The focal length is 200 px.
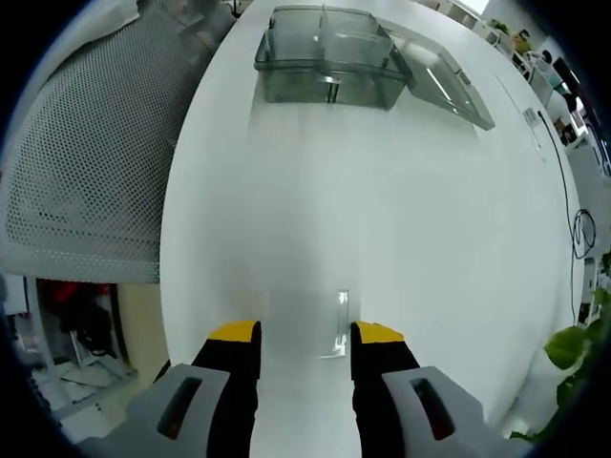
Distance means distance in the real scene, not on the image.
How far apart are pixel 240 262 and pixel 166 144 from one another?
0.136m

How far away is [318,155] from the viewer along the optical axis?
5.46 inches

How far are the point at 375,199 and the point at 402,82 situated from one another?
95mm

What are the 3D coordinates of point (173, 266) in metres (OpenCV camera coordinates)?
(-0.099, 0.025, 0.125)

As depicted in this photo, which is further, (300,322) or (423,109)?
(423,109)

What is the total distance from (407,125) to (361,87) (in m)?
0.056

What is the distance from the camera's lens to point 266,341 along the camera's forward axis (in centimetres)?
11.9

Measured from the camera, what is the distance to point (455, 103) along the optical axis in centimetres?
12.8

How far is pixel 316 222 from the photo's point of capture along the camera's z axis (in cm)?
13.1

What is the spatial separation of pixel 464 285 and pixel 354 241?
106 millimetres

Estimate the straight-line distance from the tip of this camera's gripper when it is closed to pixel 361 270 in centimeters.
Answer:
4.9

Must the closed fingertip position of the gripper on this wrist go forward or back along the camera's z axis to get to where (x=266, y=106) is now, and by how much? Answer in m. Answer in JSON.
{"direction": "forward", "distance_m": 0.020}

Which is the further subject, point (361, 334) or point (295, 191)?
point (295, 191)

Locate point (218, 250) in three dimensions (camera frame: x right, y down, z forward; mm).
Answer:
(-60, 12, 127)

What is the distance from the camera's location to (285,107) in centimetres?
14.5

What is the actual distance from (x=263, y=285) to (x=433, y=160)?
0.168m

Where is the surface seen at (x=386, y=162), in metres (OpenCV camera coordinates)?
(0.061, -0.054, 0.139)

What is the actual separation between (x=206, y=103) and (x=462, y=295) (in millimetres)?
286

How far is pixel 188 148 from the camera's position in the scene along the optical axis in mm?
139

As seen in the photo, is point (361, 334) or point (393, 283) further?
point (393, 283)

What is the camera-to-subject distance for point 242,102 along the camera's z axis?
5.77 inches

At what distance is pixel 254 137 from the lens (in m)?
0.140

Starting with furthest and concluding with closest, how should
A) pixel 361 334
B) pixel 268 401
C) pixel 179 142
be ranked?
pixel 179 142
pixel 268 401
pixel 361 334

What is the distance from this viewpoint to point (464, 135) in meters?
0.148

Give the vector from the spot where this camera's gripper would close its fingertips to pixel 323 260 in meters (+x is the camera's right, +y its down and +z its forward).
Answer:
(0.007, -0.044, 0.002)

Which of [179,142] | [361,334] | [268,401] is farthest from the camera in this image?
[179,142]

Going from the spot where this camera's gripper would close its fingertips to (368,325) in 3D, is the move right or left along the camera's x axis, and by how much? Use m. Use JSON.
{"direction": "right", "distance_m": 0.030}
